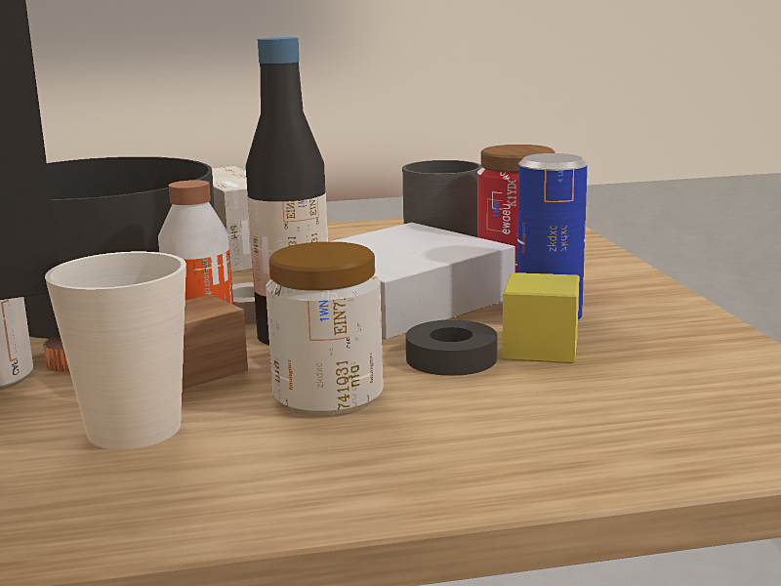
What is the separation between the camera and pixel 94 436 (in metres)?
0.608

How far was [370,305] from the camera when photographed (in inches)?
24.97

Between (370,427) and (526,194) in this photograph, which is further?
(526,194)

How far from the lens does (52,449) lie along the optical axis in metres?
0.607

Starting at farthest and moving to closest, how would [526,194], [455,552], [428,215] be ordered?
[428,215] > [526,194] > [455,552]

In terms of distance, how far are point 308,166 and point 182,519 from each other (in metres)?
0.305

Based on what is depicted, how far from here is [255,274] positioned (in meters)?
0.768

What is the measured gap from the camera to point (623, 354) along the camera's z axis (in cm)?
73.8

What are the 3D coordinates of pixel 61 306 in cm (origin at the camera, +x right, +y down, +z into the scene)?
(-19.1, 0.8, 57.5)

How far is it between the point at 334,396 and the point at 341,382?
0.010 m

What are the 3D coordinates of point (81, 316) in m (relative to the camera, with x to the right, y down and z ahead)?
(-0.178, 0.014, 0.570)

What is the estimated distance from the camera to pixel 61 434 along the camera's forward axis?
628 millimetres

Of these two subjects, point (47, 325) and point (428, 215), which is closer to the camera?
point (47, 325)

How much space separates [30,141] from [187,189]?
0.507ft

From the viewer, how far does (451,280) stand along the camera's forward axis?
2.675 feet

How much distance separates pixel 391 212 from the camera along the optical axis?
5.136 m

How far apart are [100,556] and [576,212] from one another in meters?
0.443
